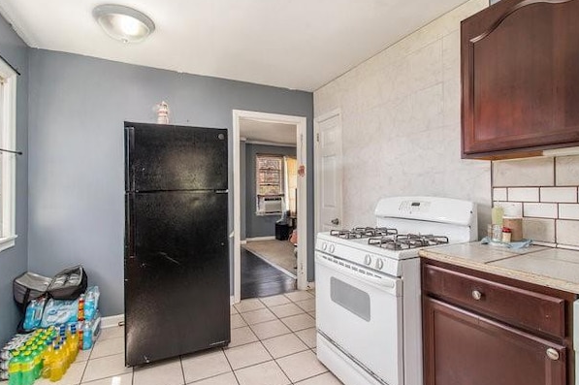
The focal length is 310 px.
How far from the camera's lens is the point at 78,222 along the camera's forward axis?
2.73 m

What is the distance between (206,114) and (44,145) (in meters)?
1.39

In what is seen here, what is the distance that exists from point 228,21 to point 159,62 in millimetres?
1019

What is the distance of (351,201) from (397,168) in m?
0.69

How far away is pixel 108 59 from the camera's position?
2.82 meters

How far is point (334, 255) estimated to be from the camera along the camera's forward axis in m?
1.92

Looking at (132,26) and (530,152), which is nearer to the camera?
(530,152)

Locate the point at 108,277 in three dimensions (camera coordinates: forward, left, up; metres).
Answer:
(2.82, 1.63, -0.77)

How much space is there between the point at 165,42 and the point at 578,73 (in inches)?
102

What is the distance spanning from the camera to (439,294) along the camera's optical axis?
146cm

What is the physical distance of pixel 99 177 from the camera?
280cm

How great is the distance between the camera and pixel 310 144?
372 centimetres

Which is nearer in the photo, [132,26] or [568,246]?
[568,246]

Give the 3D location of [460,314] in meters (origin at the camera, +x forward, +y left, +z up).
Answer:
(1.35, -0.76, -0.54)

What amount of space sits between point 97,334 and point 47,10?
2.43 metres

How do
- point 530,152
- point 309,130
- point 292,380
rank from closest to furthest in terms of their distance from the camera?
point 530,152 → point 292,380 → point 309,130

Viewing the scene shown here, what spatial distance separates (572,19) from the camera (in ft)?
4.03

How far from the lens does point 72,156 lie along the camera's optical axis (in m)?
2.72

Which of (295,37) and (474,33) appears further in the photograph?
(295,37)

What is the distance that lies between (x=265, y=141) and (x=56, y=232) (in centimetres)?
494

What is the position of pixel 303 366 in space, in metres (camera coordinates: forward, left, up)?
(2.11, -0.10, -1.19)

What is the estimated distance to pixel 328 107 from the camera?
345 centimetres

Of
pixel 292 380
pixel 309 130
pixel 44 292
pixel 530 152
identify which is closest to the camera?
pixel 530 152
